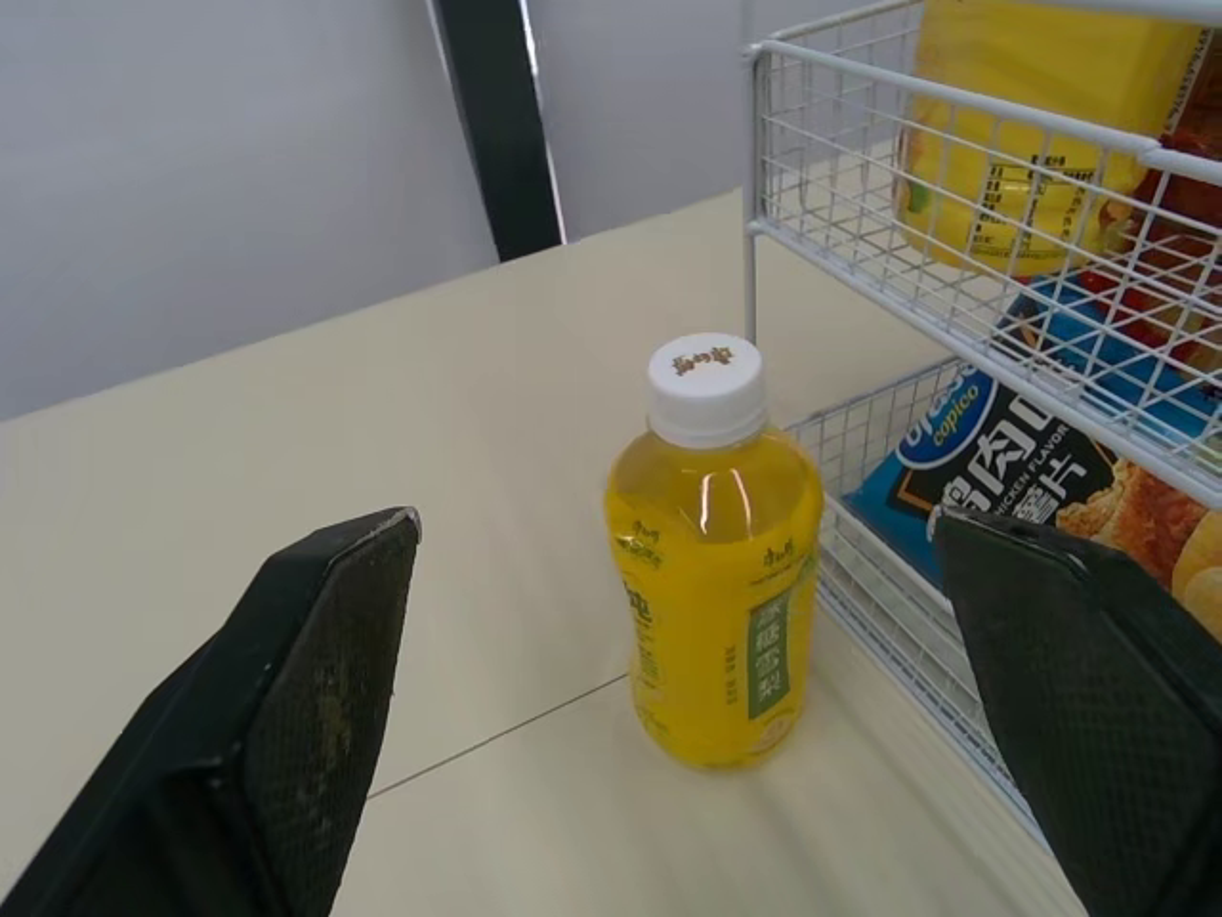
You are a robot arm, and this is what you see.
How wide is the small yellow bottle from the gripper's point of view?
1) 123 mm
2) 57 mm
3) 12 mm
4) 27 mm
2
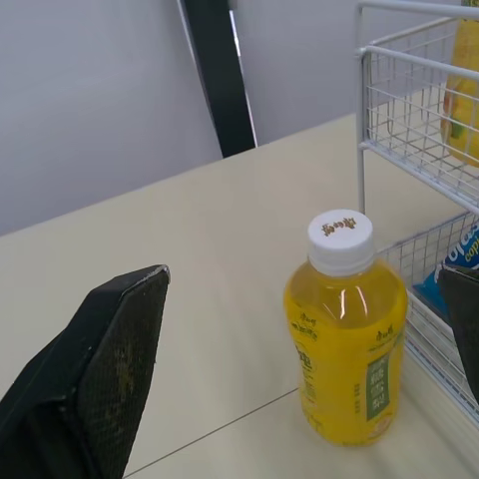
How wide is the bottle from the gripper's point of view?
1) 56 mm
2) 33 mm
1
